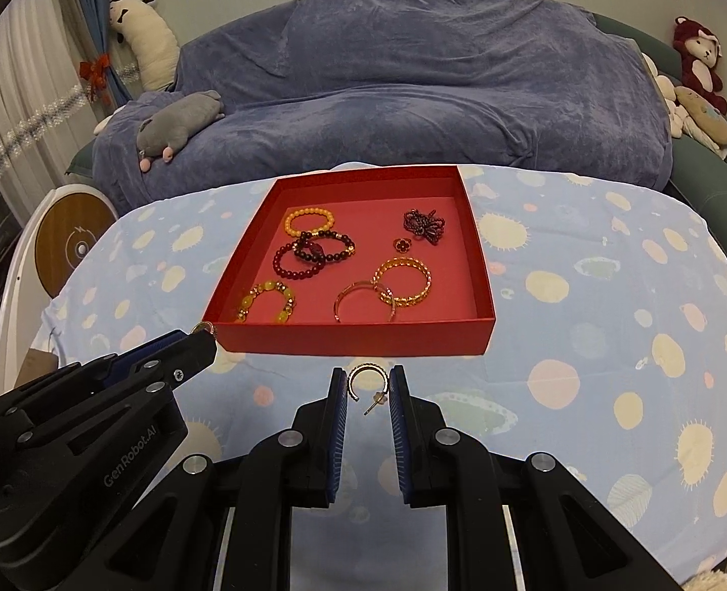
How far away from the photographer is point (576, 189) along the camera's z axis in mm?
380

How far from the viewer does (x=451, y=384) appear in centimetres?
23.0

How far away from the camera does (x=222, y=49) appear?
106.5cm

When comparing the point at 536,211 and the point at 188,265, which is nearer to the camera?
the point at 536,211

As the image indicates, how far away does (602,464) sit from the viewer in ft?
0.520

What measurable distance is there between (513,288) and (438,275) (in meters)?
0.077

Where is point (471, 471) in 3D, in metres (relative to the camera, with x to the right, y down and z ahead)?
(0.025, 0.041, 0.062)

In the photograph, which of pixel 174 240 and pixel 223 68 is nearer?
pixel 174 240

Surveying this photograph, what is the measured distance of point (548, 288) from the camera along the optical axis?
0.274 m

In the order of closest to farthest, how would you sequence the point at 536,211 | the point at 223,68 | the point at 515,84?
1. the point at 536,211
2. the point at 515,84
3. the point at 223,68

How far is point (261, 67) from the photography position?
1088 mm

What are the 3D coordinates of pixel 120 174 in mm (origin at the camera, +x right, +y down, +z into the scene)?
(-980, -493, 912)

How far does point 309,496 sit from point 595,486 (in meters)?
0.221

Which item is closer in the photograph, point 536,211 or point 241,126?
point 536,211

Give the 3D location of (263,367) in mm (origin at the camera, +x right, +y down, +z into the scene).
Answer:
(-89, 64, 265)

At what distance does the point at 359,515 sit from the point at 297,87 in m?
1.391

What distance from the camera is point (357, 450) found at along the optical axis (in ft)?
0.683

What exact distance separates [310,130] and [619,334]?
90.1 cm

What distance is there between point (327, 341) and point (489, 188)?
31.2 cm

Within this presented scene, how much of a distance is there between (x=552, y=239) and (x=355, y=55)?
1.115 metres

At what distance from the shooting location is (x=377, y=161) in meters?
0.838

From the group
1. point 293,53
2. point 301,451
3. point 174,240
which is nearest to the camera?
point 301,451

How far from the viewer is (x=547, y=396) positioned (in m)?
0.207
